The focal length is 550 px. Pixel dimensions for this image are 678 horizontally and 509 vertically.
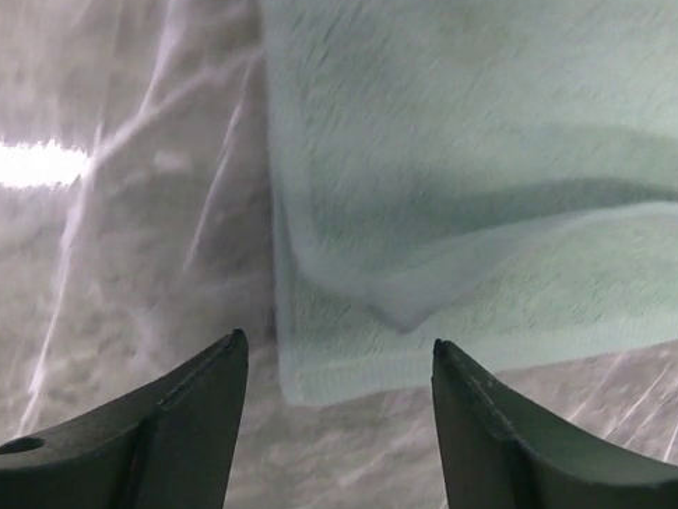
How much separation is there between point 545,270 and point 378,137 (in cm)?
8.0

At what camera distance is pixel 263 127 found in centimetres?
14.4

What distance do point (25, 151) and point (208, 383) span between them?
2.83 inches

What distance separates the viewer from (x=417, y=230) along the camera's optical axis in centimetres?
16.6

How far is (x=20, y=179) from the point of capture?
13.5 cm

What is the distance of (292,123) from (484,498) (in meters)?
0.100

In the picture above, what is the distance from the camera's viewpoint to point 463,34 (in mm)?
144

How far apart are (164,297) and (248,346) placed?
2.8 centimetres

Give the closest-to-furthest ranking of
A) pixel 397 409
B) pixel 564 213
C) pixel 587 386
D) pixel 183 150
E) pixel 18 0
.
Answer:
pixel 18 0 < pixel 183 150 < pixel 564 213 < pixel 397 409 < pixel 587 386

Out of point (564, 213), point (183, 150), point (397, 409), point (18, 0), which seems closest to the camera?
point (18, 0)

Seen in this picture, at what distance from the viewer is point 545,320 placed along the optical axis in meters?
0.197

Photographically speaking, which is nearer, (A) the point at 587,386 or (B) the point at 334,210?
(B) the point at 334,210

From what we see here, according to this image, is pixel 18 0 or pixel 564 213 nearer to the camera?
pixel 18 0

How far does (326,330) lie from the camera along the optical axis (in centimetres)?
17.6

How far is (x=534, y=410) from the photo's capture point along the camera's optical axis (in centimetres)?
9.3

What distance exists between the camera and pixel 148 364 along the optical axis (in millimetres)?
165

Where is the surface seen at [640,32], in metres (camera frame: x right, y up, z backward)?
(0.086, 0.063, -0.154)

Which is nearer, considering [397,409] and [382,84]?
[382,84]

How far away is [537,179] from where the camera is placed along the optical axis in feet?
0.549

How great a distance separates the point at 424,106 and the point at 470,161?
22 millimetres

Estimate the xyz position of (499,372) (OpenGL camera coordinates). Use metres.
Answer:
(0.061, -0.045, -0.204)

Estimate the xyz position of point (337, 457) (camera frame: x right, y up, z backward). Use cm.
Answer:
(-0.1, -7.7, -20.2)
